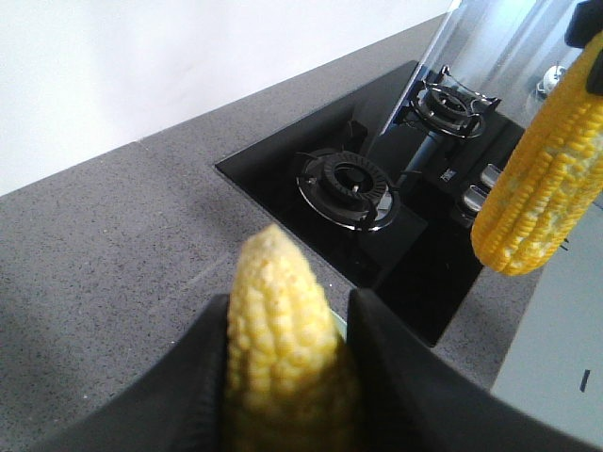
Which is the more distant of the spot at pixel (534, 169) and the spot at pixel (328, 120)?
the spot at pixel (328, 120)
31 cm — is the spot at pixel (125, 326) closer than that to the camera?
no
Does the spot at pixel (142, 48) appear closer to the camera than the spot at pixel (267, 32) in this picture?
yes
